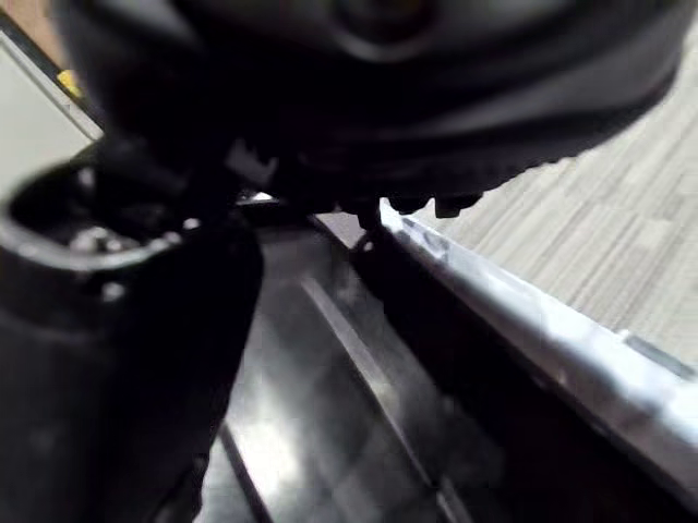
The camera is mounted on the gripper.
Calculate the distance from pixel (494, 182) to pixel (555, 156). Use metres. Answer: 0.012m.
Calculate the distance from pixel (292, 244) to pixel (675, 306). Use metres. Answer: 0.756m.
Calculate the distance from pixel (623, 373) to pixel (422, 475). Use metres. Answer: 0.076m.
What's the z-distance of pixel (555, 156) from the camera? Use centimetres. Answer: 6.3cm.
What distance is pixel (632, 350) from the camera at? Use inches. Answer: 4.2in.
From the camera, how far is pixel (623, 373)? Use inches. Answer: 4.2in.
